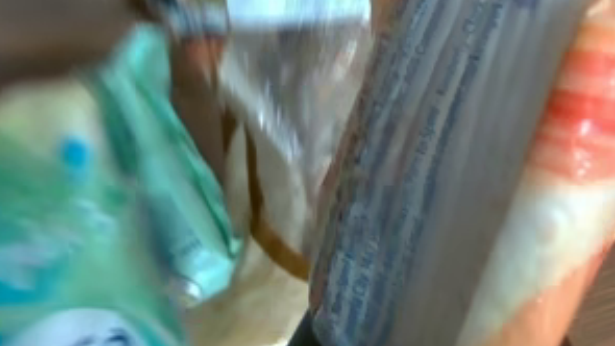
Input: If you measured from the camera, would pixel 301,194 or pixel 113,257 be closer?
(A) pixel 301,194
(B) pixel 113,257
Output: B
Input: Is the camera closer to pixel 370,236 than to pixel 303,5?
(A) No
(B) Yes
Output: B
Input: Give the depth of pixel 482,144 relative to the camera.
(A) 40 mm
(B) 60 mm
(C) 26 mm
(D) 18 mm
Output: B
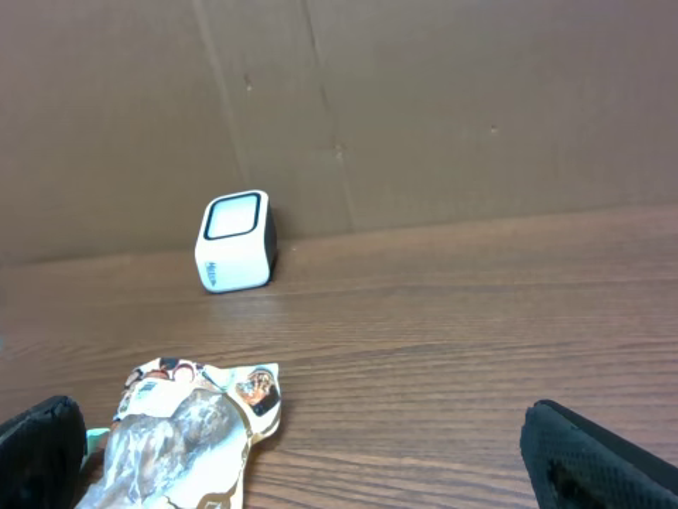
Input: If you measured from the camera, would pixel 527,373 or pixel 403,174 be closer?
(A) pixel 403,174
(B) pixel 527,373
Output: B
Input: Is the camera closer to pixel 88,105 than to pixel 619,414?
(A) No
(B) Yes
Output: A
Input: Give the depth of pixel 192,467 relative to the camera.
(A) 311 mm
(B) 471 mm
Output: A
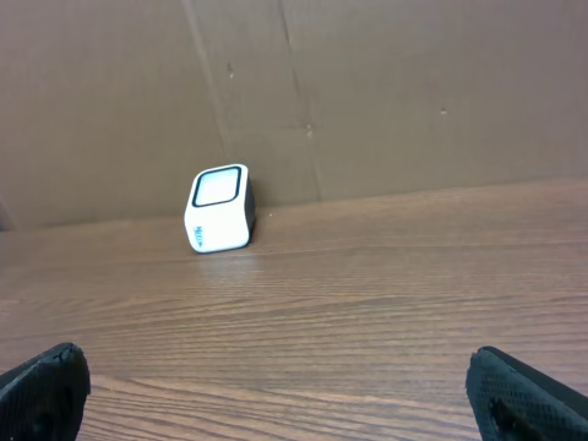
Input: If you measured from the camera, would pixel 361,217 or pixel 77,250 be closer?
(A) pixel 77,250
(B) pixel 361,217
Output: B
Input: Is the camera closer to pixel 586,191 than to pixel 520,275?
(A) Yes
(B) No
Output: B
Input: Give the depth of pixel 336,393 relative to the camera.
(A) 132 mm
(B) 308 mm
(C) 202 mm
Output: B
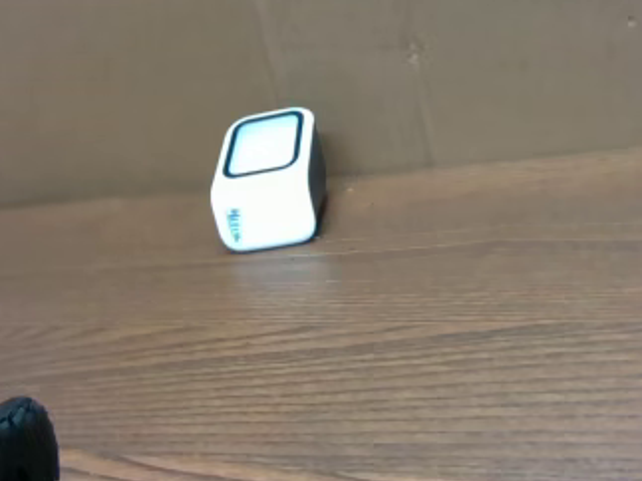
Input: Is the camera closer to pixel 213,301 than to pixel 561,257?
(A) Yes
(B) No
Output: B
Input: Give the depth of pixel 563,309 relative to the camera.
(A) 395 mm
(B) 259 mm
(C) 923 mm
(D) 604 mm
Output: A
